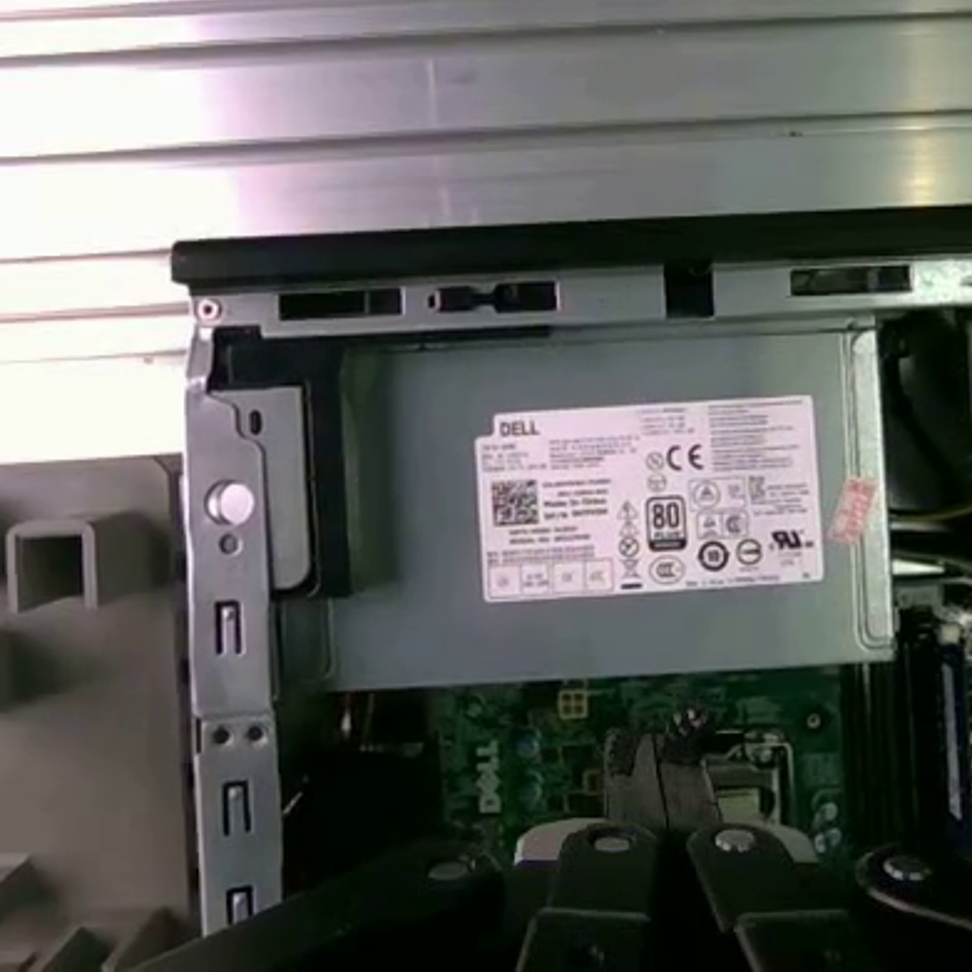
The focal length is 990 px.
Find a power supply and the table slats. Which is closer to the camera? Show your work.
Power supply: pixel (622, 528), depth ≈ 22.4 cm
Table slats: pixel (545, 3), depth ≈ 38.6 cm
Compare the depths: 22.4 < 38.6
Answer: power supply
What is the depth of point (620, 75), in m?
0.386
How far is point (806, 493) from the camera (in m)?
0.225
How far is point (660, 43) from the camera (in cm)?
38.7
